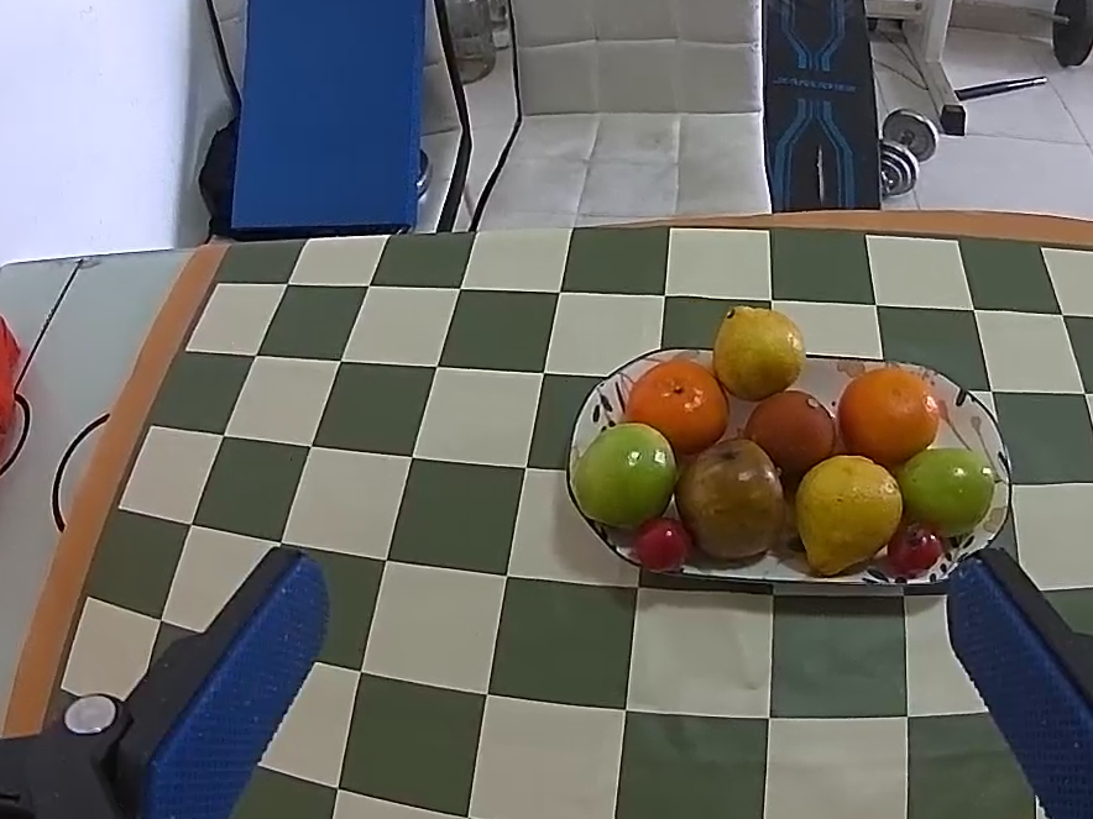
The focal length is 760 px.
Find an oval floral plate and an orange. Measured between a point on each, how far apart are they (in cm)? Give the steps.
Oval floral plate: at (968, 426), depth ≈ 46.2 cm
Orange: at (885, 409), depth ≈ 43.5 cm
Gap across the image ≈ 7.1 cm
Depth gap = 46.2 - 43.5 = 2.7 cm
Total distance = √(gap across the image² + depth gap²) = √(7.1² + 2.7²) = 7.6 cm
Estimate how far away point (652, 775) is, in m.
0.362
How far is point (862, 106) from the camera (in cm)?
162.8
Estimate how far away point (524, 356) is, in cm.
54.3
